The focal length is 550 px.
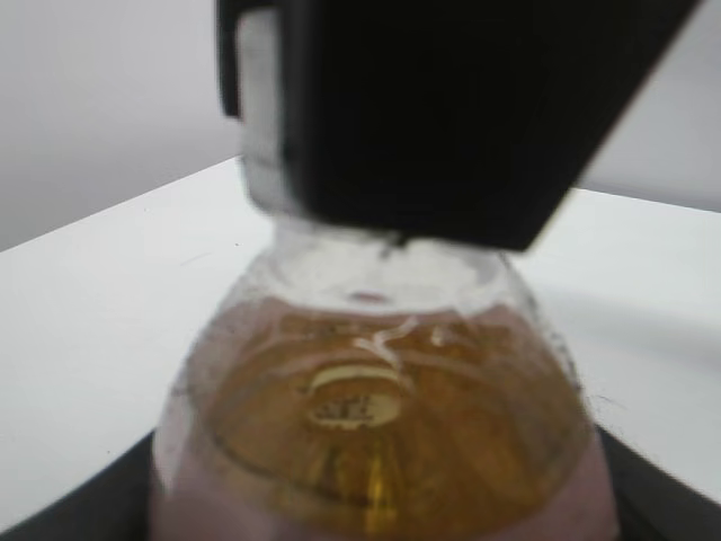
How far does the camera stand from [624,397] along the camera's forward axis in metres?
0.291

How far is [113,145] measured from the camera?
0.642 m

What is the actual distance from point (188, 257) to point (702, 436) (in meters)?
0.348

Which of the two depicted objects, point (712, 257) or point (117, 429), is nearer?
point (117, 429)

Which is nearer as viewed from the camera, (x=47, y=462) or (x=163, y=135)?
(x=47, y=462)

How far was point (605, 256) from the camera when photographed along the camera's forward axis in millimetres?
434

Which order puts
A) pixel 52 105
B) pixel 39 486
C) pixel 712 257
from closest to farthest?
pixel 39 486
pixel 712 257
pixel 52 105

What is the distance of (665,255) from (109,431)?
404 mm

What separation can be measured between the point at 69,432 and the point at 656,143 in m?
0.529

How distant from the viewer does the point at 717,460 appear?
0.255m

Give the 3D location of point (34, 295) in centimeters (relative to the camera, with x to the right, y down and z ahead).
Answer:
(-21.8, 2.9, 37.3)

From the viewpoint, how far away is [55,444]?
0.846ft

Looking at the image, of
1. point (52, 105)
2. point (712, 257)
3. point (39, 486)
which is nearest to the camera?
point (39, 486)

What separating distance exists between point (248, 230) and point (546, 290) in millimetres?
246

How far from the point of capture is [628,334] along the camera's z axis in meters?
0.343

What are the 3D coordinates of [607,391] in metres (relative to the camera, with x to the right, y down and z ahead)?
(0.131, 0.074, 0.296)

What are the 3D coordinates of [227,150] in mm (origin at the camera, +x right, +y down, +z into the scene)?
(-188, -143, 781)

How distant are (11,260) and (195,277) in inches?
5.65

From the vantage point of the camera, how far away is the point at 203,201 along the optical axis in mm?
530

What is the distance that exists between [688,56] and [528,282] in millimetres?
266

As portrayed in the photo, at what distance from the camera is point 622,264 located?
423 mm

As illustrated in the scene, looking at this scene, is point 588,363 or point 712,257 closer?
point 588,363

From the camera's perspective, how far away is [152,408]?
28.2 centimetres
